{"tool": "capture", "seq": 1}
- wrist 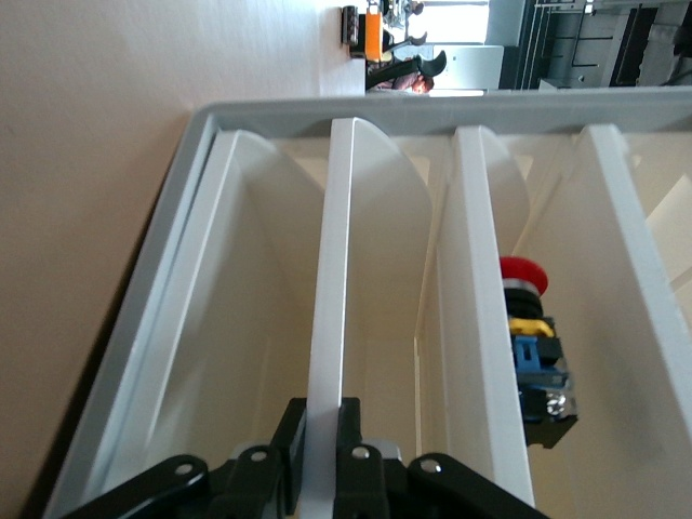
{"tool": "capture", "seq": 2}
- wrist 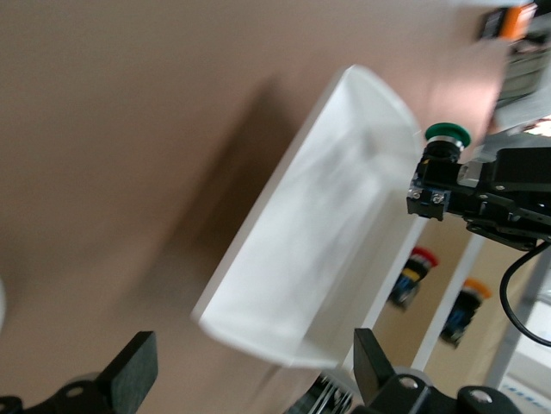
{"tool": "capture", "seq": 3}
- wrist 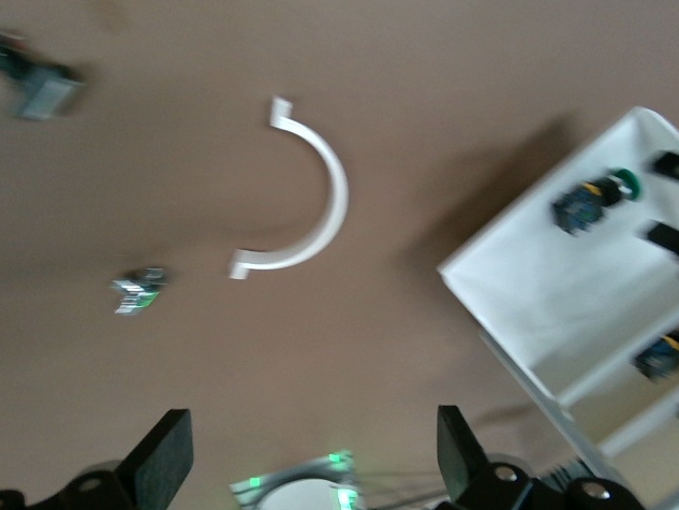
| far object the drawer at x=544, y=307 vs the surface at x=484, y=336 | The surface at x=484, y=336. |
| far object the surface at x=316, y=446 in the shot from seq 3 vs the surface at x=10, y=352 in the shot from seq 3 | The surface at x=316, y=446 in the shot from seq 3. |
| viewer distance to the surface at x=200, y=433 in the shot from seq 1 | 18 centimetres. |
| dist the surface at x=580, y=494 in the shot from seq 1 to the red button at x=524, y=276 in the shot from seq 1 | 10 centimetres. |
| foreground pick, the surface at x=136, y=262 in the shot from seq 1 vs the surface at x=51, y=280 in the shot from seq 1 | The surface at x=51, y=280 in the shot from seq 1. |
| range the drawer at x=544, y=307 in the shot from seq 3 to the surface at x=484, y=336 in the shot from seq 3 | 11 centimetres. |
